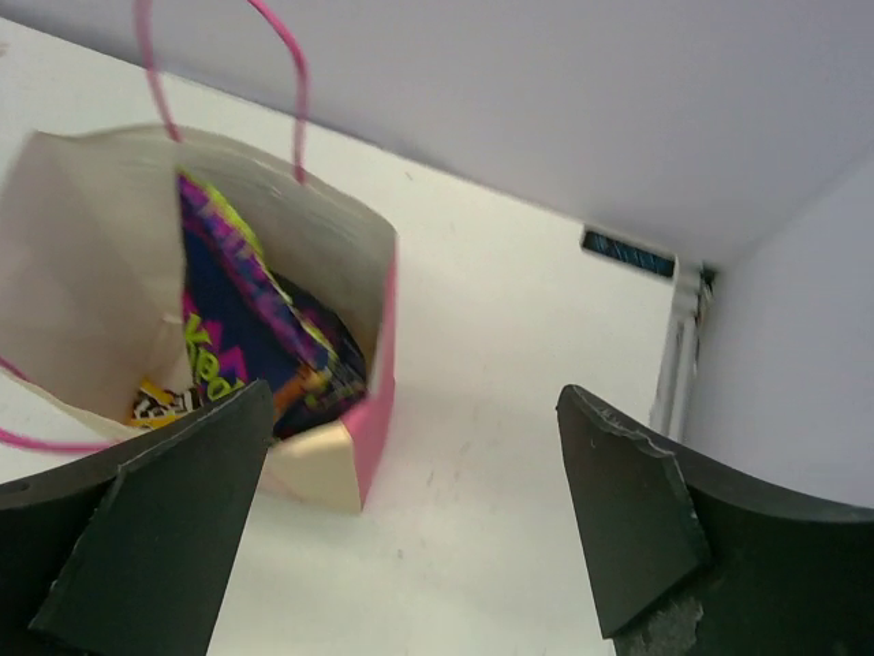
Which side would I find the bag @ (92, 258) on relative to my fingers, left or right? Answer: left
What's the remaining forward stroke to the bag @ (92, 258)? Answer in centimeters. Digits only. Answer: 16.8
